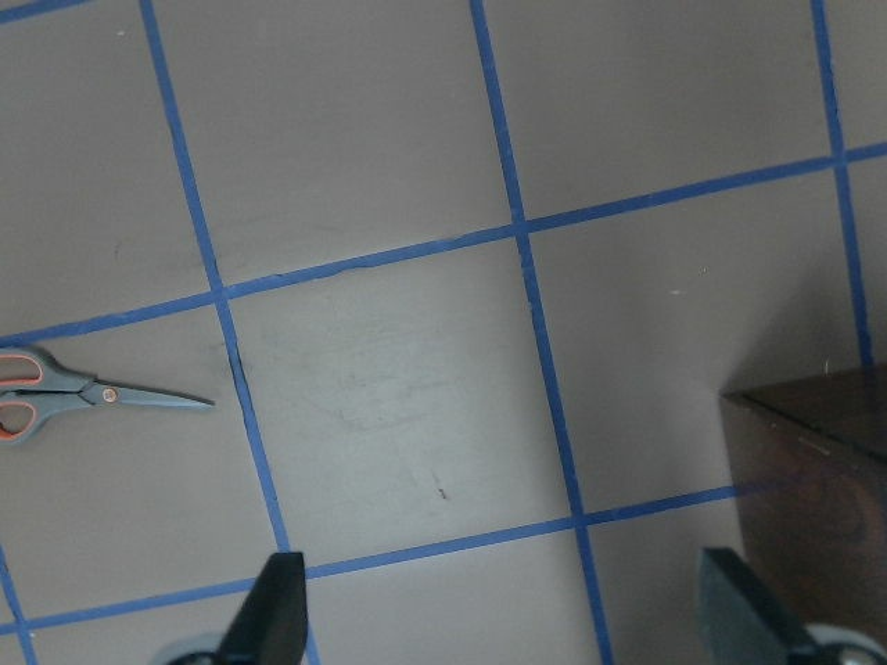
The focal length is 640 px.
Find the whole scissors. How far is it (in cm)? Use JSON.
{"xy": [38, 388], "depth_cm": 51.2}
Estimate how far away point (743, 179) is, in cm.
48.2
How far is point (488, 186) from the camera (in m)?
0.490
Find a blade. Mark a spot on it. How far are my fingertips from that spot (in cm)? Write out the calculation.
Where the fingertips would meet: pixel (496, 564), depth ≈ 16.0 cm
Blade: pixel (100, 394), depth ≈ 51.7 cm
Ahead = object depth - fingertip depth = 51.7 - 16.0 = 35.7 cm
Right of the fingertips ≈ -29.4 cm
Down from the fingertips ≈ -0.8 cm
Total distance = √(ahead² + right² + down²) = √(35.7² + (-29.4)² + (-0.8)²) = 46.3 cm
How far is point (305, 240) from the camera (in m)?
0.500
